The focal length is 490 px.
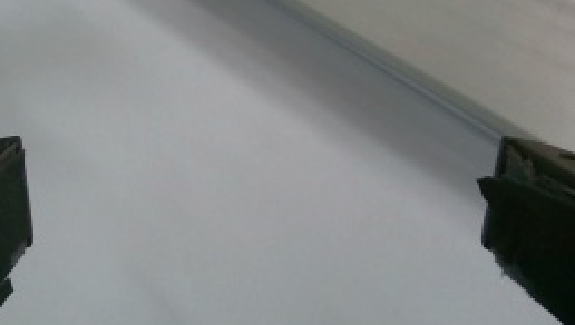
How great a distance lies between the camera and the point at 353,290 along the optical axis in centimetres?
21.9

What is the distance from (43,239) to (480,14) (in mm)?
294

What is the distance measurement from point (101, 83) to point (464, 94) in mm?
208

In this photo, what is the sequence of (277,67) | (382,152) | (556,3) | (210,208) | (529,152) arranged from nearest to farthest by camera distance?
1. (529,152)
2. (210,208)
3. (382,152)
4. (277,67)
5. (556,3)

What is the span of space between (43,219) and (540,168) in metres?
0.209

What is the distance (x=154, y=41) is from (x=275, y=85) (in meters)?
0.088

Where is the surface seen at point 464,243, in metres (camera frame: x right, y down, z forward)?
(0.080, 0.037, 0.240)

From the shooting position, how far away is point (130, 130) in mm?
259

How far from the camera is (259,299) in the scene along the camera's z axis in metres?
0.212

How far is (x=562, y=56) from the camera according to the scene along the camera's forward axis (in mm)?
307

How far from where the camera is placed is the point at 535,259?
86 mm

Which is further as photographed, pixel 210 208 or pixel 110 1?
pixel 110 1

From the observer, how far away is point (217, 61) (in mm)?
301

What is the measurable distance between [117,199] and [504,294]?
0.179 metres

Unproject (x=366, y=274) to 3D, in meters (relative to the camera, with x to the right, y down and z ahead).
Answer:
(0.033, 0.049, 0.224)

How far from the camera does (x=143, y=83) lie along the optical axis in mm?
283

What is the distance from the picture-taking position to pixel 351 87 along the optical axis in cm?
29.6

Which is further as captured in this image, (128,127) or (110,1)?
(110,1)

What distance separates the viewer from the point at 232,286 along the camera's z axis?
21.4 centimetres

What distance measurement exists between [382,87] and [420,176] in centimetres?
6.5

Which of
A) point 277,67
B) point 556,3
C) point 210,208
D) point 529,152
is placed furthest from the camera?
point 556,3

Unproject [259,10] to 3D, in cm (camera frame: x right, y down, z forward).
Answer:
(-2.0, -10.8, 33.6)
